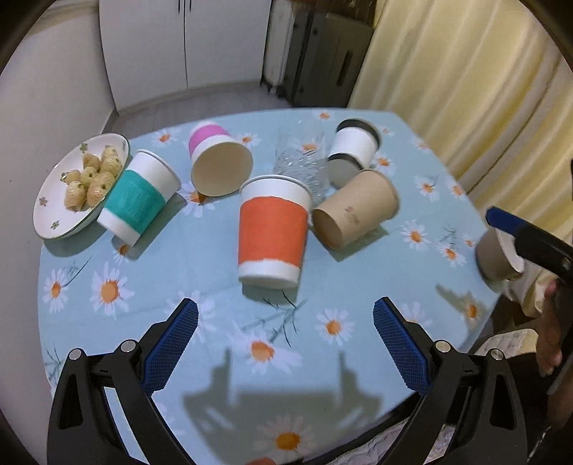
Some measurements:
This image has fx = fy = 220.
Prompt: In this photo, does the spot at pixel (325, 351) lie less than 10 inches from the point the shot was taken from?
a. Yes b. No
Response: a. Yes

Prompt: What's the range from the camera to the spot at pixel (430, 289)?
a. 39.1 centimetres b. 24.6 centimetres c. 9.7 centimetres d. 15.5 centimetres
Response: b. 24.6 centimetres

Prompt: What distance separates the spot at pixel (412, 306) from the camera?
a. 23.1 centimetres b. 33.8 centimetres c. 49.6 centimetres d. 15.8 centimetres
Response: a. 23.1 centimetres

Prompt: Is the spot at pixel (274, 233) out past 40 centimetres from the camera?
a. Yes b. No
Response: b. No

